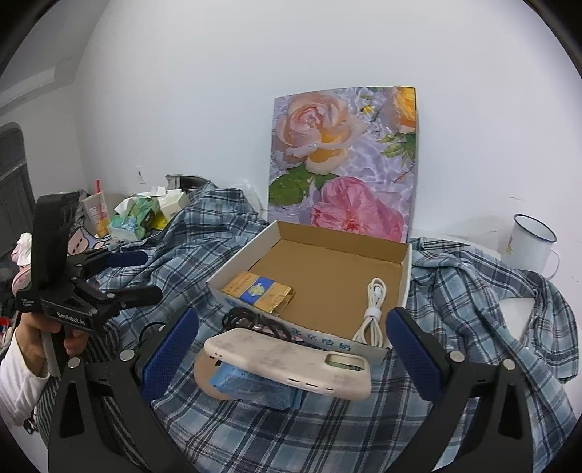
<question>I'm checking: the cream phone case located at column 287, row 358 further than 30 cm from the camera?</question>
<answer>no</answer>
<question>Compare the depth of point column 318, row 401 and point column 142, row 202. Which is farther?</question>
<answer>point column 142, row 202</answer>
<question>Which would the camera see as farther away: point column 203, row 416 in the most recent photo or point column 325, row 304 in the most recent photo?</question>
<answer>point column 325, row 304 in the most recent photo</answer>
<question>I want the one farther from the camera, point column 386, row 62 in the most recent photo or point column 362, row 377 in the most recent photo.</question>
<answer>point column 386, row 62 in the most recent photo</answer>
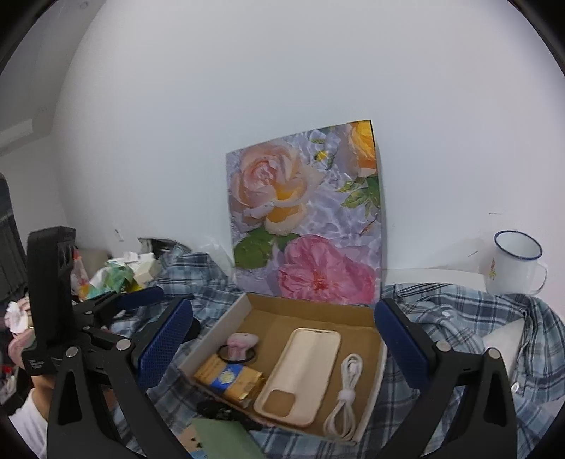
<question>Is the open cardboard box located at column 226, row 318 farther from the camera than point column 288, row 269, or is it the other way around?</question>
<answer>point column 288, row 269</answer>
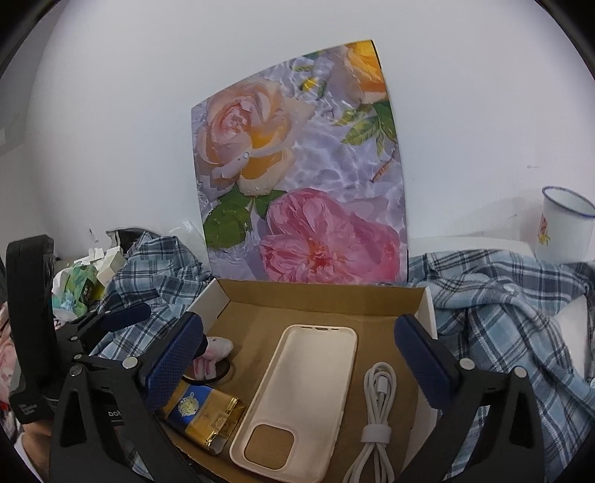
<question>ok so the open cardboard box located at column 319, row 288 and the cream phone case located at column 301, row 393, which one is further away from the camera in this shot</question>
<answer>the open cardboard box</answer>
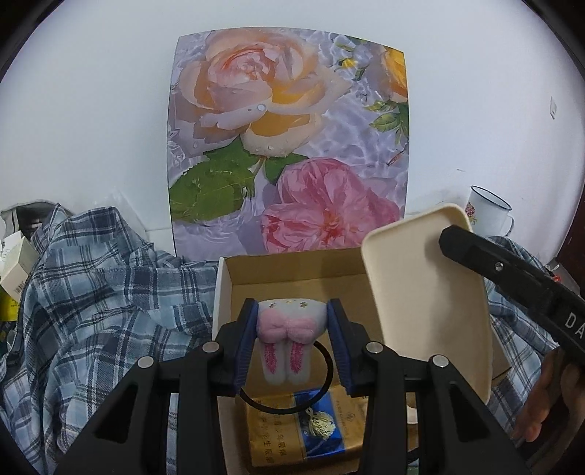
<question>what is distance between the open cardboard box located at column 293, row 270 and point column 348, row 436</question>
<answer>15.8 cm</answer>
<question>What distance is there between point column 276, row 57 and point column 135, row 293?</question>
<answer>28.8 cm</answer>
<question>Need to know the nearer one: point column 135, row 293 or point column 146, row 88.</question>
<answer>point column 135, row 293</answer>
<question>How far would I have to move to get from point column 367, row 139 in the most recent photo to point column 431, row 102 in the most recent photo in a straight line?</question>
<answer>22.9 cm</answer>
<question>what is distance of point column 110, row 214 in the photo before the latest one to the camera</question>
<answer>59.5 cm</answer>
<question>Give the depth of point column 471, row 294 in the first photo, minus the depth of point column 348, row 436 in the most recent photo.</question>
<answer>10.3 cm</answer>
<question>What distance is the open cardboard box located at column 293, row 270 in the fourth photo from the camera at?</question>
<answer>22.2 cm</answer>
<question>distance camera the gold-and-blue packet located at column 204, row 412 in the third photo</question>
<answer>14.1 cm</answer>
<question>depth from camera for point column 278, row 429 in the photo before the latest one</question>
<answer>13.7 cm</answer>
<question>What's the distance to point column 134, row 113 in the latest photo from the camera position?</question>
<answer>22.1 cm</answer>
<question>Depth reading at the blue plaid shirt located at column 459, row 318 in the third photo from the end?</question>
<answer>19.9 cm</answer>
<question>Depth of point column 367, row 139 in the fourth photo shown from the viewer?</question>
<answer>23.7 cm</answer>
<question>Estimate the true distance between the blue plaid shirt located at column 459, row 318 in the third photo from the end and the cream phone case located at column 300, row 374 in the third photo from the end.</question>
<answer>22.6 cm</answer>
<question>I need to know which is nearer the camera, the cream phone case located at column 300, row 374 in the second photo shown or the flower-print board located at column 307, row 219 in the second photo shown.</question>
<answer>the cream phone case</answer>
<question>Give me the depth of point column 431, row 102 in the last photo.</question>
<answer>29.4 cm</answer>
